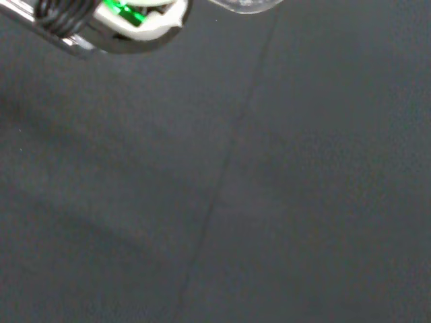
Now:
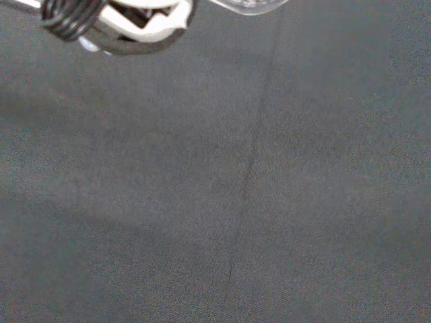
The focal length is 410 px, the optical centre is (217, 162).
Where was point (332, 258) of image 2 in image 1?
[251, 281]
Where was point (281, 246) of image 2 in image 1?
[221, 268]
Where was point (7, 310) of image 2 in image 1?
[34, 285]
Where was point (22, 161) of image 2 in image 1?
[52, 176]
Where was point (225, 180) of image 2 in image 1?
[192, 214]
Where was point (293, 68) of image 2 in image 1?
[251, 137]
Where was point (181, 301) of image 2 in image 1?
[151, 296]
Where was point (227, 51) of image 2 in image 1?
[208, 114]
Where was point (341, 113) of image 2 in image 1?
[277, 178]
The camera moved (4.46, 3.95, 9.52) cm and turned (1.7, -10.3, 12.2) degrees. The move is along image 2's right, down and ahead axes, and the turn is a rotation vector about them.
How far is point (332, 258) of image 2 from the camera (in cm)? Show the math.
In image 1: (251, 281)
Lens distortion: small
Corrected for the turn = (251, 281) rotated by (-1.7, 10.3, -12.2) degrees = (355, 281)
Shift in x = 355 - 332 = 23 px
Pixels from centre = 355 - 217 = 138 px
Depth = (focal length · move right - pixels from centre · move ahead) / shift = (410 · 4.46 - 138 · 9.52) / 23 = (1828.6 - 1313.76) / 23 = 514.84 / 23 = 22.4 cm
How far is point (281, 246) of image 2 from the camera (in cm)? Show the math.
In image 1: (221, 268)
Lens distortion: small
Corrected for the turn = (221, 268) rotated by (-1.7, 10.3, -12.2) degrees = (320, 272)
Shift in x = 320 - 281 = 39 px
Pixels from centre = 320 - 217 = 103 px
Depth = (focal length · move right - pixels from centre · move ahead) / shift = (410 · 4.46 - 103 · 9.52) / 39 = (1828.6 - 980.56) / 39 = 848.04 / 39 = 21.7 cm
